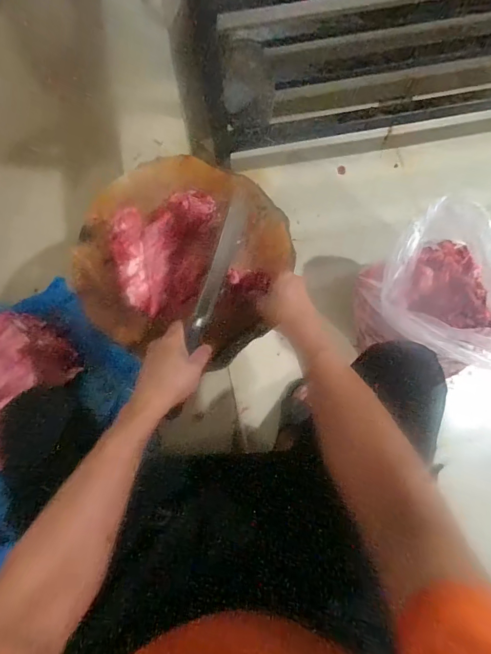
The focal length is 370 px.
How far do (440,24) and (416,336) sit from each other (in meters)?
0.90

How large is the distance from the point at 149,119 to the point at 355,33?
66.0cm

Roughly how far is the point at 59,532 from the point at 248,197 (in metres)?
0.57

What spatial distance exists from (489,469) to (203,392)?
85.9 cm

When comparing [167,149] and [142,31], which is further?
[142,31]

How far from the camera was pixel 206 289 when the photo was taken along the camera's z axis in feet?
1.79

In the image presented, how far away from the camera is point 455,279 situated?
79.7 cm

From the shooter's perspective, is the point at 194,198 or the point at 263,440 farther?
the point at 263,440

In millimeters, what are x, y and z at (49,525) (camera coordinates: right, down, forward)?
(-197, 199, 374)

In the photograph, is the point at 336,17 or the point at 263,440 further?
the point at 336,17

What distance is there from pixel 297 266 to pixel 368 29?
0.67 metres

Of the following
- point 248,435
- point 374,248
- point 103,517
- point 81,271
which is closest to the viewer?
point 103,517

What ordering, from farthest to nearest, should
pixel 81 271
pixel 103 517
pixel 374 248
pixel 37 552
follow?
pixel 374 248, pixel 81 271, pixel 103 517, pixel 37 552

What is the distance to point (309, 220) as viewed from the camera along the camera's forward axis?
3.380ft

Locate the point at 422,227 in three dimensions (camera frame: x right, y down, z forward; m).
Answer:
(0.342, -0.192, 0.721)

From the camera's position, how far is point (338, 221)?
1001 mm

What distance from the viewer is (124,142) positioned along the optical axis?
80.8 cm

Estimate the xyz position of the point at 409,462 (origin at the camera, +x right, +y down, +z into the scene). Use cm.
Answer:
(16.6, 13.8, 37.8)

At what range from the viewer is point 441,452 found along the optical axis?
1156mm

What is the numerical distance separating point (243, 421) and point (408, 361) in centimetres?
49.3

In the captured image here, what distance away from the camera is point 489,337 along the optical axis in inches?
26.14

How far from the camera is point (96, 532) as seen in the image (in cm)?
38.9

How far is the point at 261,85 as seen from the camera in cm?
90.5
